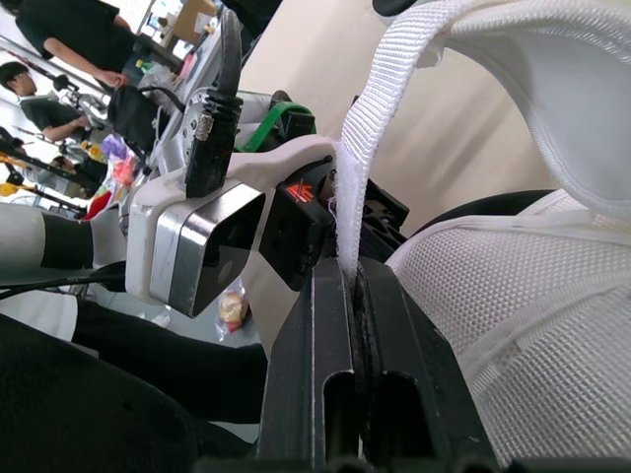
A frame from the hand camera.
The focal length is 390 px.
Which is farther from the spot the photo was taken from, the surface at (479, 37) or the surface at (546, 210)?
the surface at (546, 210)
What's the z-distance of the surface at (542, 256) from the camera? (in inches)
3.9 inches
Next, the distance between the strap seen at (360, 168) and the surface at (385, 367). (in inches)
1.6 inches
Tell me the distance from the camera to the strap seen at (360, 168). (in inches)
3.1 inches
